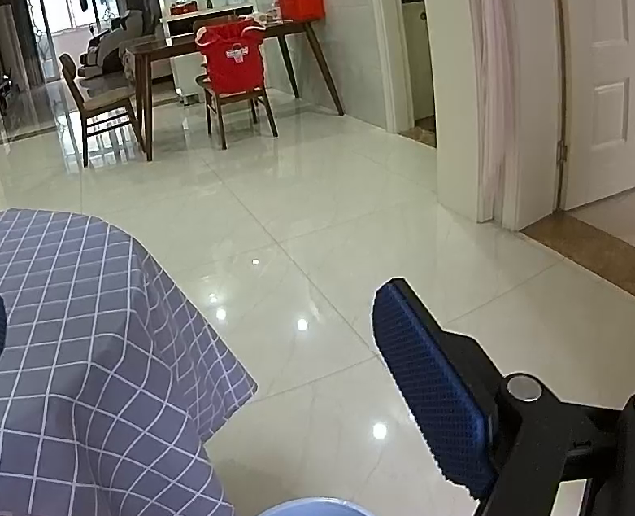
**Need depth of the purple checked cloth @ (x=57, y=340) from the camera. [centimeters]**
45

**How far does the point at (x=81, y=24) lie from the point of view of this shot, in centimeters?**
436

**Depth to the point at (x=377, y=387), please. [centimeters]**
130

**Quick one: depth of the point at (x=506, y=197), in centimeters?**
182

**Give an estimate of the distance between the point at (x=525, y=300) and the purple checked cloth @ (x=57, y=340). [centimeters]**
143

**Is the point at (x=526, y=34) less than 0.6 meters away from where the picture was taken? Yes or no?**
No

